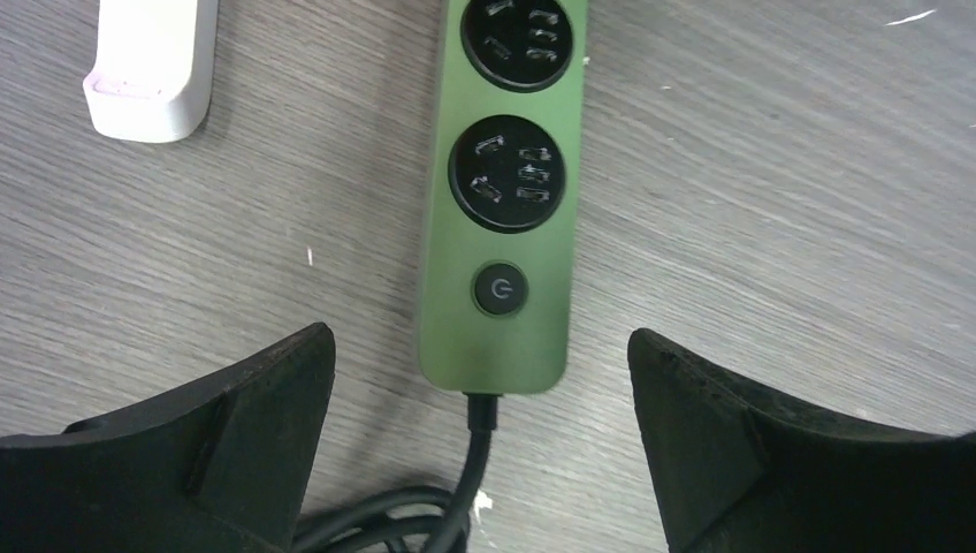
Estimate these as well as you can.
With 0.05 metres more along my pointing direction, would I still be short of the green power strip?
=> Nope
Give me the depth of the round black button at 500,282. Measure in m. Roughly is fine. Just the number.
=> 0.15
